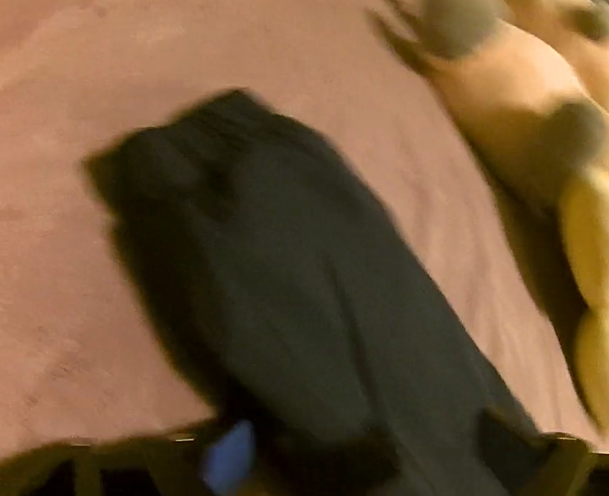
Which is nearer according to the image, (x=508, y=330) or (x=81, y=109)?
(x=81, y=109)

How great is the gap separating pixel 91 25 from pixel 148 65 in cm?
3.4

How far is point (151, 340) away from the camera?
0.13 meters

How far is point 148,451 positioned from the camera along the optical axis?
8.7 cm

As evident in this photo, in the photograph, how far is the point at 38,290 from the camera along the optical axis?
11.4 centimetres

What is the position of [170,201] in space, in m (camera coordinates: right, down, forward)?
(-0.042, -0.015, 0.143)

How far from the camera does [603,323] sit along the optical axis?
384mm

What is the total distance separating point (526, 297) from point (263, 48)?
29.7cm

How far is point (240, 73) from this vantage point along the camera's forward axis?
23.9cm

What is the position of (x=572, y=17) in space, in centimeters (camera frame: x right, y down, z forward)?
(35.4, -33.5, 51.3)

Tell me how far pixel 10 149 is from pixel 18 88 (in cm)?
2.8

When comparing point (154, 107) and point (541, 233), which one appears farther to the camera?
point (541, 233)

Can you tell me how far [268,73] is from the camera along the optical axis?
25.9 cm

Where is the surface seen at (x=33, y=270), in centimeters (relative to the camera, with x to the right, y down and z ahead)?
(-7.7, 0.4, 11.5)

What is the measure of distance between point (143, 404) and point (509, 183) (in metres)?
0.46

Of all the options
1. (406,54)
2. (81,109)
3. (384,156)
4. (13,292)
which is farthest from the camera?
(406,54)

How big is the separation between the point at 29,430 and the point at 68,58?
0.14 m

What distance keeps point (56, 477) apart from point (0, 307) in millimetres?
51

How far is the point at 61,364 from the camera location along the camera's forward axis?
10.9 cm

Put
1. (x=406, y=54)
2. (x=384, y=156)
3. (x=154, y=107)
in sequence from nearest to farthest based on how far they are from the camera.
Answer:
1. (x=154, y=107)
2. (x=384, y=156)
3. (x=406, y=54)

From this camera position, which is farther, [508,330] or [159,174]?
[508,330]

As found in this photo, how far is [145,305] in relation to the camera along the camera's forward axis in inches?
5.38

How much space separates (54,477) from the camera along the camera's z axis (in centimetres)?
7.6
